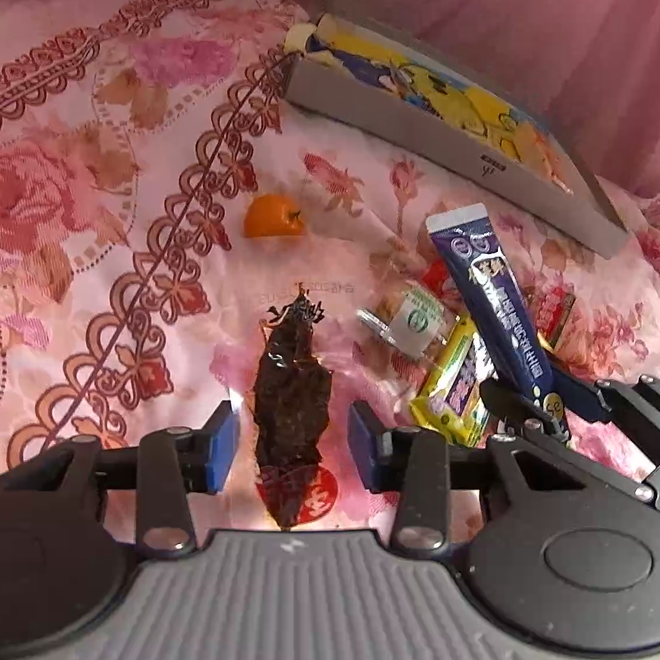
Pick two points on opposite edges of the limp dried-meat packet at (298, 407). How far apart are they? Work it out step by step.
True size ≈ 2.6 cm
Opposite edges: (252, 410), (328, 406)
Apparent size = √((328 − 252)² + (410 − 406)²) = 76 px
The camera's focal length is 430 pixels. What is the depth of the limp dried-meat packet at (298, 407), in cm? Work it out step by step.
Depth = focal length × true size / apparent size = 430 × 2.6 / 76 = 14.7 cm
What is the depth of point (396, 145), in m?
0.316
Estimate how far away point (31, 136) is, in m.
0.228
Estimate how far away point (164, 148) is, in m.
0.265
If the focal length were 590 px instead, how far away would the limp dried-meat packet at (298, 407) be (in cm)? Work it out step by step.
Depth = focal length × true size / apparent size = 590 × 2.6 / 76 = 20.2 cm
